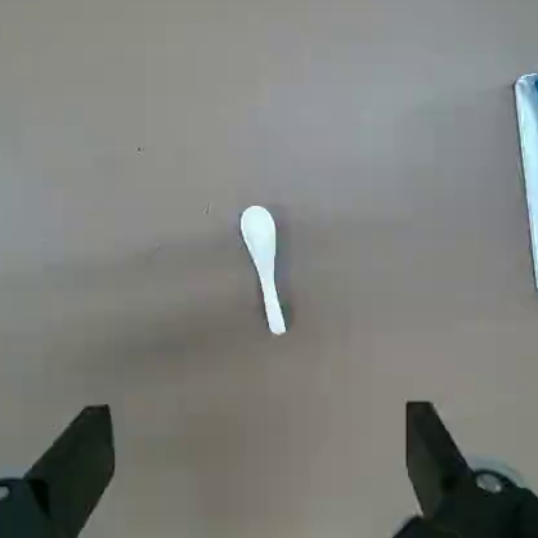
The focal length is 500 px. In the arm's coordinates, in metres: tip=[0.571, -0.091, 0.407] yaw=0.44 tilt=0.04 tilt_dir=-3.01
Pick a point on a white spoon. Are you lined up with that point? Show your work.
White spoon: at (256, 222)
Spot straight below the gripper: (297, 243)
Offset right in the image ≈ -0.043 m
Offset up in the image ≈ 0.024 m
Image right, in the arm's axes = (cos(yaw), sin(yaw)) = (cos(0.44), sin(0.44)) = (0.905, 0.426)
Image up, in the arm's axes = (-sin(yaw), cos(yaw)) = (-0.426, 0.905)
Move = offset right × image right + offset up × image up = -0.043 × (0.905, 0.426) + 0.024 × (-0.426, 0.905) = (-0.049, 0.003) m
Goal = tip + move = (0.571, -0.091) + (-0.049, 0.003) = (0.522, -0.088) m
Length of the move = √((-0.049)² + 0.003²) = 0.049 m
Lined up (within 0.02 m)? 0.049 ≥ 0.02, so no
